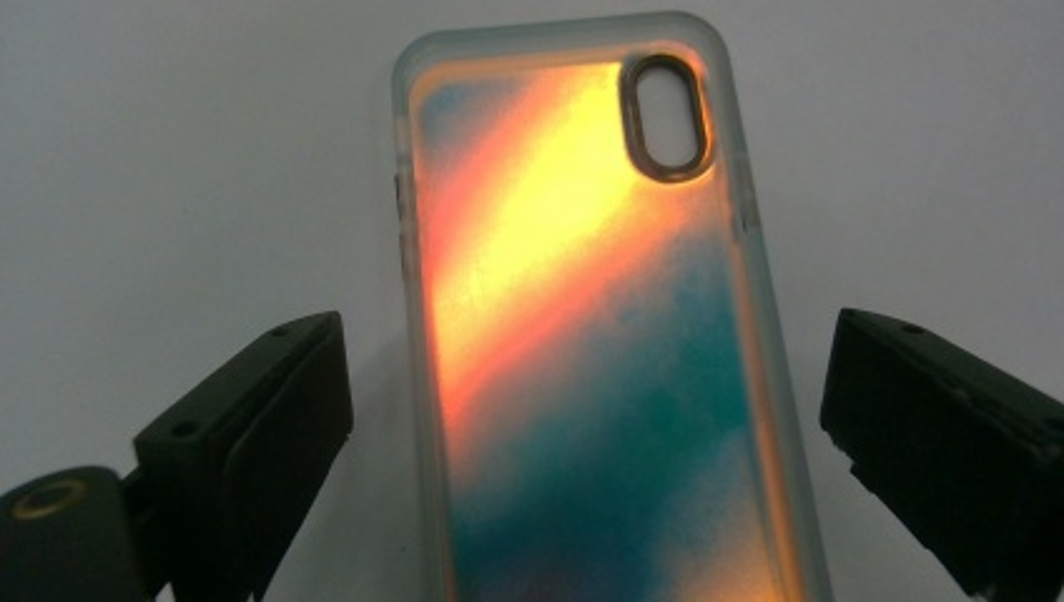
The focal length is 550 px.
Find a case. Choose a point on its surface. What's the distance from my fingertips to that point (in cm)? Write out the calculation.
Where the fingertips would meet: pixel (579, 337), depth ≈ 11.4 cm
Case: pixel (590, 352), depth ≈ 11.9 cm
Ahead = object depth - fingertip depth = 11.9 - 11.4 = 0.5 cm
Right of the fingertips ≈ 0.3 cm
Down from the fingertips ≈ 0.4 cm
Straight-line distance = sqrt(ahead^2 + right^2 + down^2) = sqrt(0.5^2 + 0.3^2 + 0.4^2) = 0.7 cm
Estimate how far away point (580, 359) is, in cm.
11.8
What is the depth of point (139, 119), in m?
0.126
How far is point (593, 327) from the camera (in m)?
0.120
